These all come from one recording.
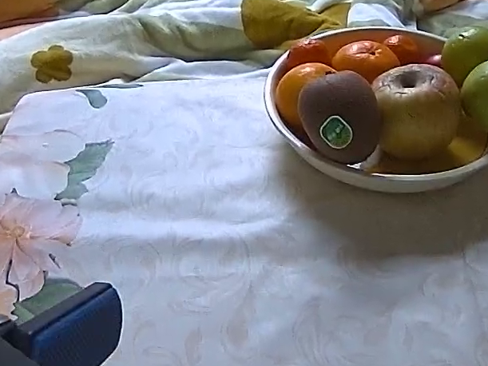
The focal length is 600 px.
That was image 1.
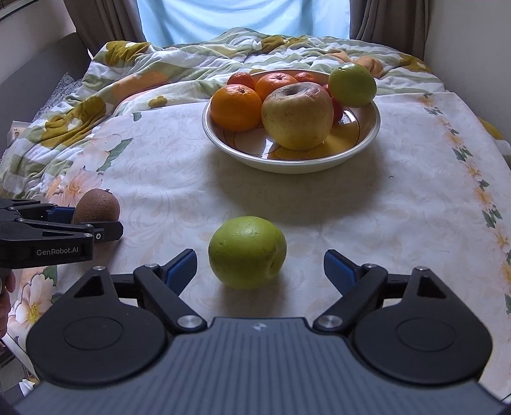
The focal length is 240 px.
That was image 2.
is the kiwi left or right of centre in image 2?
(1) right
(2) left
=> 2
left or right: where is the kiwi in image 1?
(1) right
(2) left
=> 1
